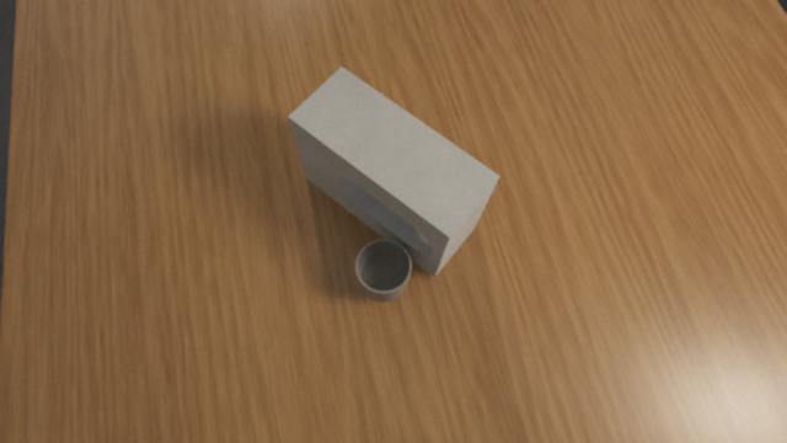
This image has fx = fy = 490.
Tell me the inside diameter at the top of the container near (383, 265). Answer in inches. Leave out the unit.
1
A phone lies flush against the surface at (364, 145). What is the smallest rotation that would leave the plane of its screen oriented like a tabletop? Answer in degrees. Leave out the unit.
0
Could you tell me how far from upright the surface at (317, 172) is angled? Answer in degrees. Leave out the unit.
0
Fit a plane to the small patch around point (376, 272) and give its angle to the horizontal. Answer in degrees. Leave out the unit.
0
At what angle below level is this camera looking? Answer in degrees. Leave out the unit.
68
